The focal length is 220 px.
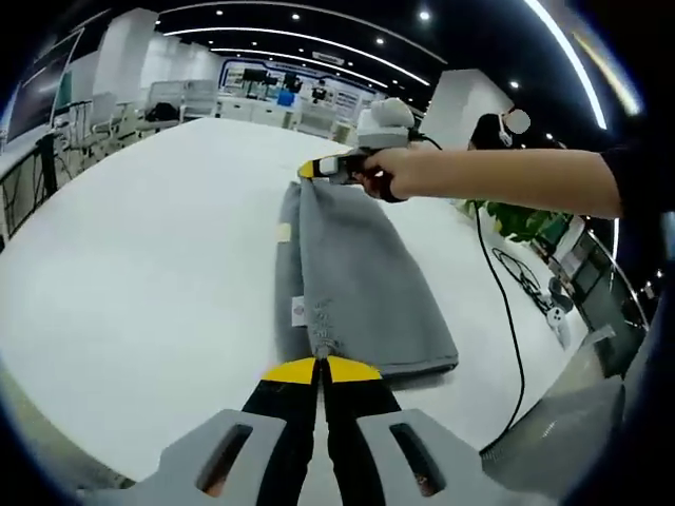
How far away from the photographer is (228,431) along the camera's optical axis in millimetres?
45

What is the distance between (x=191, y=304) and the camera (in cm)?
16.7

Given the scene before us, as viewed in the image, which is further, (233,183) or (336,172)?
(233,183)

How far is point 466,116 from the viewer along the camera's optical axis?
2.318m

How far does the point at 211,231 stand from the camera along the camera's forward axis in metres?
0.246

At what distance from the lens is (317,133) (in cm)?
245.4

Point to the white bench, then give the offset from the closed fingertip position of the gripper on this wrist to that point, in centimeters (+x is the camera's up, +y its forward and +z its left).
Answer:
[148, 264], offset (4.3, 5.0, 18.5)

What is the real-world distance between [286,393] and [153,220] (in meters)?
0.277

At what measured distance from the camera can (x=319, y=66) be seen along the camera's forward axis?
4558 millimetres

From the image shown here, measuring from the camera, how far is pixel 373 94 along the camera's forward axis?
16.547ft

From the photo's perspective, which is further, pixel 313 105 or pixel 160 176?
pixel 313 105

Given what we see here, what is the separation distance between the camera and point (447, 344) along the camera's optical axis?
0.190m

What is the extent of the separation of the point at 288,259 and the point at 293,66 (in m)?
6.892

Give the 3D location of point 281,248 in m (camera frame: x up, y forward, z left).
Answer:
(0.010, 0.264, 0.059)

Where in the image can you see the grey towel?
[353,285]

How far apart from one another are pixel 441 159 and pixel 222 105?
2.866 meters

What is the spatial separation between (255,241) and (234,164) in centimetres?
26.9

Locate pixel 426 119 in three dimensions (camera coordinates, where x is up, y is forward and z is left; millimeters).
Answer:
(2436, 3160, -1712)

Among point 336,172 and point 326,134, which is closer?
point 336,172
